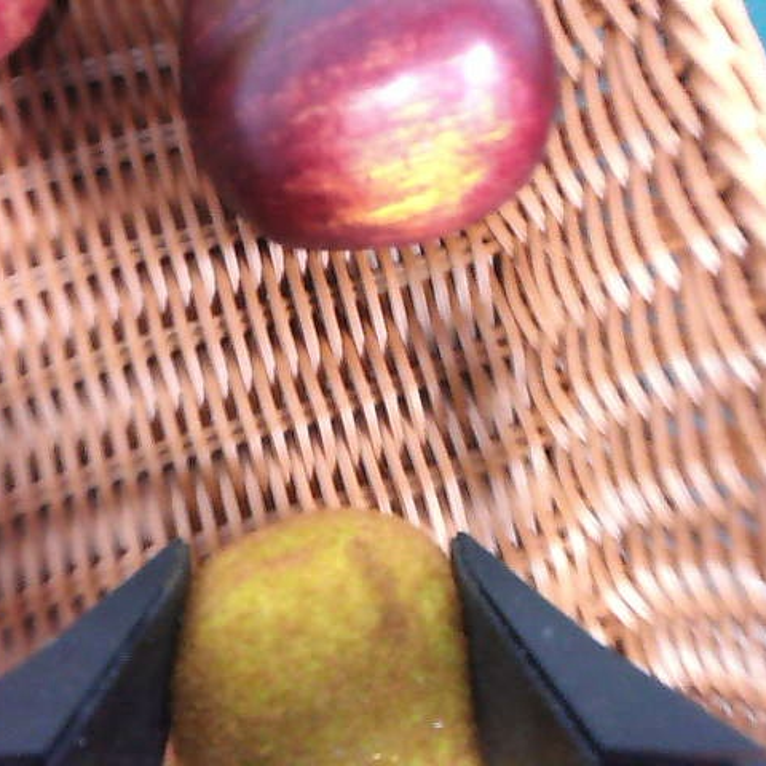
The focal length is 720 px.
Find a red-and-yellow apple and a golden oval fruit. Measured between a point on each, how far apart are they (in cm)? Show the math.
Red-and-yellow apple: at (367, 112), depth ≈ 11.2 cm
Golden oval fruit: at (323, 647), depth ≈ 9.6 cm
Difference across the image ≈ 7.7 cm
Depth difference = 11.2 - 9.6 = 1.6 cm
Total distance = √(difference across the image² + depth difference²) = √(7.7² + 1.6²) = 7.9 cm
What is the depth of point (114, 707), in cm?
8.5
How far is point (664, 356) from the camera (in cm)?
13.4
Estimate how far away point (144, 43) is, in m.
0.161
